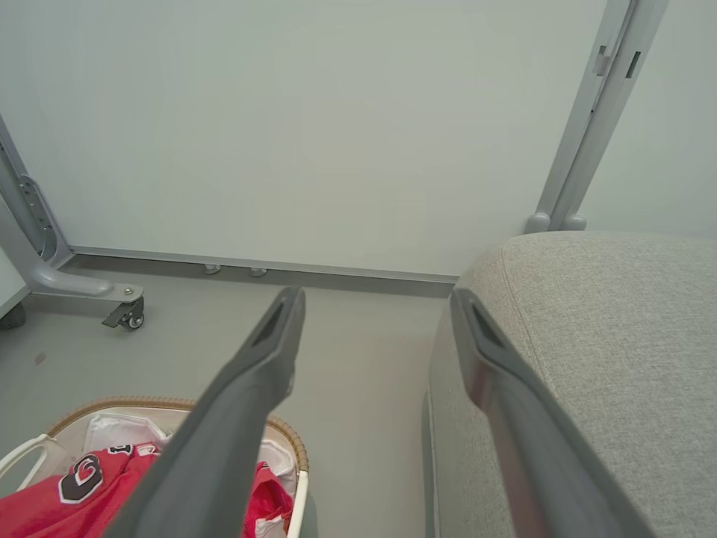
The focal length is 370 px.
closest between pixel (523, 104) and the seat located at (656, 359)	the seat located at (656, 359)
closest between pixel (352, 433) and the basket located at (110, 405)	the basket located at (110, 405)
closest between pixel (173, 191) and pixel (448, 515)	pixel (448, 515)
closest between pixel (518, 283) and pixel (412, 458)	pixel (518, 283)
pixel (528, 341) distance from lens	11.4 inches
